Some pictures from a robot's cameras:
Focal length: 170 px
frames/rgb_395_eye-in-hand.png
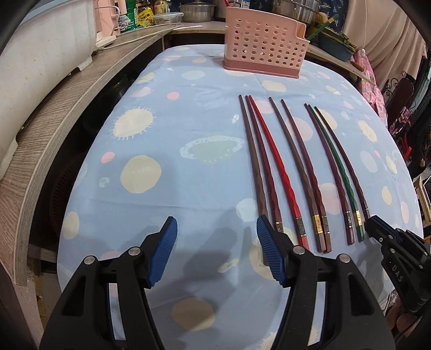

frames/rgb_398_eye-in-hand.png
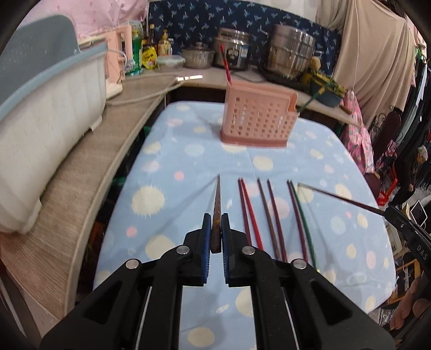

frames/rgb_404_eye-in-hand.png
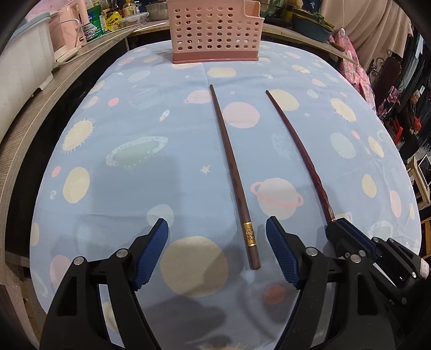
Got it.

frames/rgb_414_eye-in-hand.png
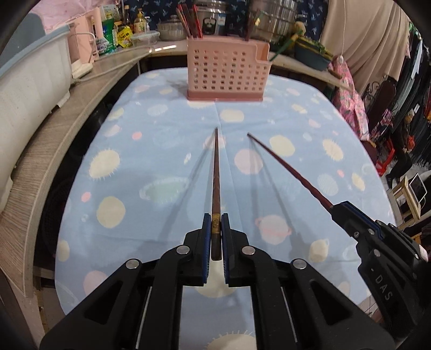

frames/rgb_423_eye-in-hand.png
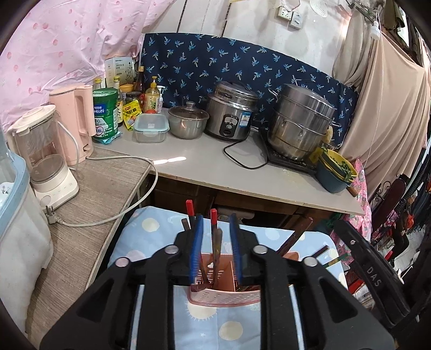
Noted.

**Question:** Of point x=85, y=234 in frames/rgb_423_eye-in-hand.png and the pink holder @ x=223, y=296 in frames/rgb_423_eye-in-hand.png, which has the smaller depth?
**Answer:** The pink holder @ x=223, y=296 in frames/rgb_423_eye-in-hand.png is nearer the lens.

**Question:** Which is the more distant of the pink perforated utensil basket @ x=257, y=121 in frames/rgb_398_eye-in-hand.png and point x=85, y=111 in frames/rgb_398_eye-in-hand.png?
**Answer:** That's the pink perforated utensil basket @ x=257, y=121 in frames/rgb_398_eye-in-hand.png.

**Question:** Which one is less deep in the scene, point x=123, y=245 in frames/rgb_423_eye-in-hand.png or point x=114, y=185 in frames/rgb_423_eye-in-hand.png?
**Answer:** Point x=123, y=245 in frames/rgb_423_eye-in-hand.png is closer.

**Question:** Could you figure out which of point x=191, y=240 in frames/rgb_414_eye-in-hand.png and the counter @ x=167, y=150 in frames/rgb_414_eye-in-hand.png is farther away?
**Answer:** The more distant is the counter @ x=167, y=150 in frames/rgb_414_eye-in-hand.png.

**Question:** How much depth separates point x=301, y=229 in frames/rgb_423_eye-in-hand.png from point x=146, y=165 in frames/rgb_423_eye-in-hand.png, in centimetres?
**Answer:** Point x=146, y=165 in frames/rgb_423_eye-in-hand.png is 26.4 centimeters farther back.

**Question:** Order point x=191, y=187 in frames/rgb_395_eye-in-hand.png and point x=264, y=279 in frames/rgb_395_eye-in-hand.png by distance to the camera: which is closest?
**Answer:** Point x=264, y=279 in frames/rgb_395_eye-in-hand.png is closer to the camera.

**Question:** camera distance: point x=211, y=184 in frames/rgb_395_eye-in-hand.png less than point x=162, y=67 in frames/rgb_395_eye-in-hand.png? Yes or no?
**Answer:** Yes

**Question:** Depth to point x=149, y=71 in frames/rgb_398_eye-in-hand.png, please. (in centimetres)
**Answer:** Depth: 69.3 centimeters.

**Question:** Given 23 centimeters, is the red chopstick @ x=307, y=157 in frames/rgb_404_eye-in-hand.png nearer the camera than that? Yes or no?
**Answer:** Yes

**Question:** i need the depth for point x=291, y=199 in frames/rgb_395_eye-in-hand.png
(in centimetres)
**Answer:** Depth: 15.5 centimeters.

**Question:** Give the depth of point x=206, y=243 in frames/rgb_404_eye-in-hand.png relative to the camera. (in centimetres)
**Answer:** 12.4 centimeters.

